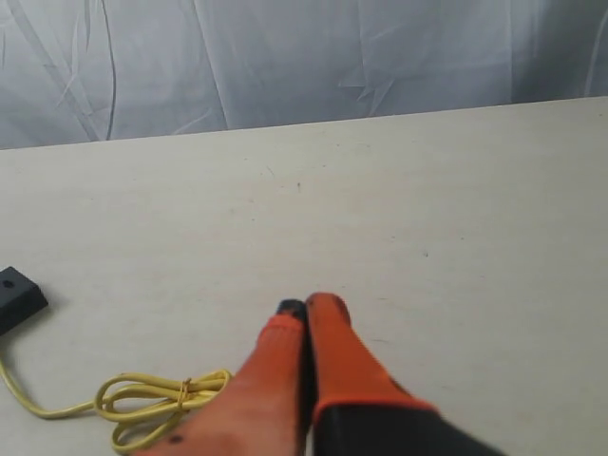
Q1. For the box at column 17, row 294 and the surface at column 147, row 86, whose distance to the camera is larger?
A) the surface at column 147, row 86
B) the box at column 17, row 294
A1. A

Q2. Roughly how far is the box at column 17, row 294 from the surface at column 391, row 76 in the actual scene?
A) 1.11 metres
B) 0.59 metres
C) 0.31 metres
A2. B

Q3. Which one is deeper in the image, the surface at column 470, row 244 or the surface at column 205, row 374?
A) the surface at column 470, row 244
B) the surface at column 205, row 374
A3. A

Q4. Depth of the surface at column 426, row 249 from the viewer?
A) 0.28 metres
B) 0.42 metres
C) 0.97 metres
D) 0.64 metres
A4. B

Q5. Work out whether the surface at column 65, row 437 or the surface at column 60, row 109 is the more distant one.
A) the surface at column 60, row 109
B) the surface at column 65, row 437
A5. A

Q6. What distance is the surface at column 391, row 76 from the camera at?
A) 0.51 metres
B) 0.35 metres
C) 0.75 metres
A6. C

